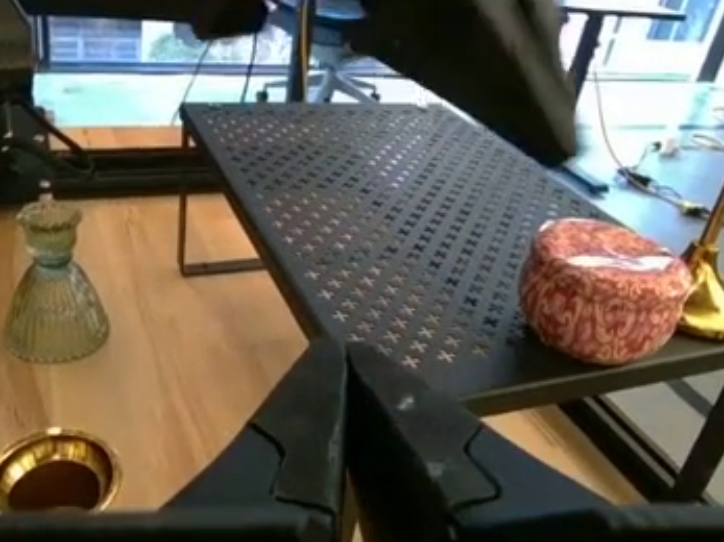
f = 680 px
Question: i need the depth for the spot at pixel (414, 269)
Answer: 0.319m

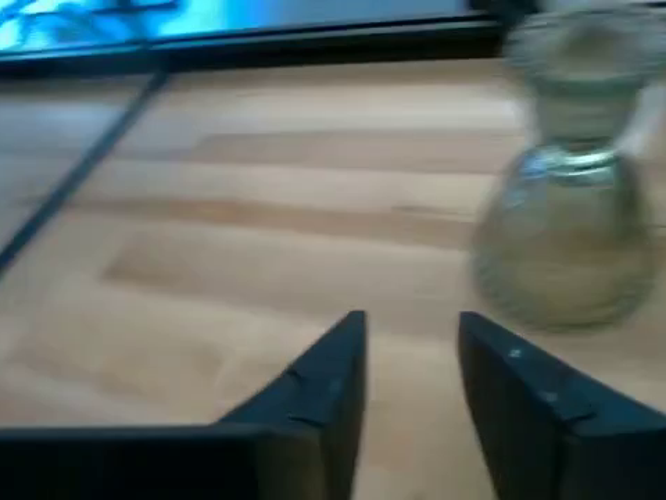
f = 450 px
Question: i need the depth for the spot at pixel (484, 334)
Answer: 0.087m

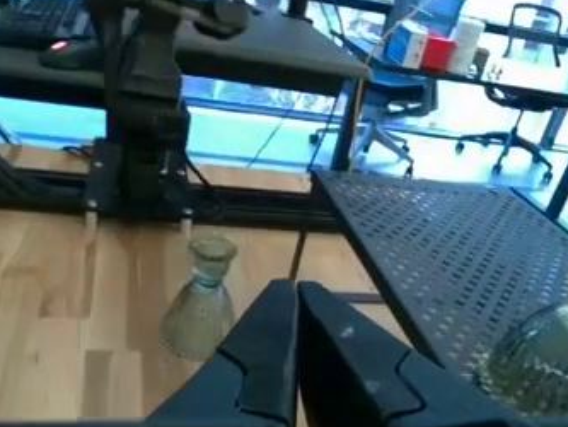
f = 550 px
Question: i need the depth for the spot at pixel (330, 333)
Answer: 0.081m

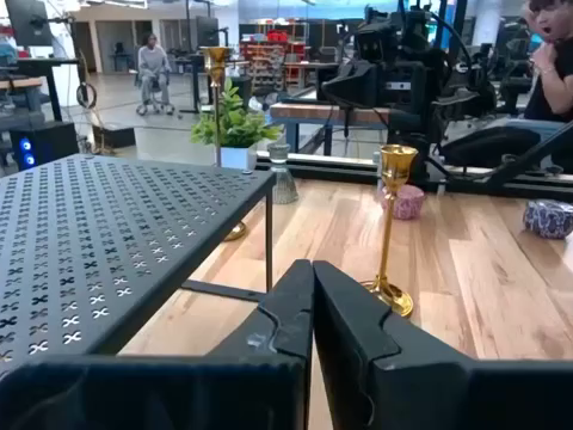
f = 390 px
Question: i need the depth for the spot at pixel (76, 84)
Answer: 4.783m

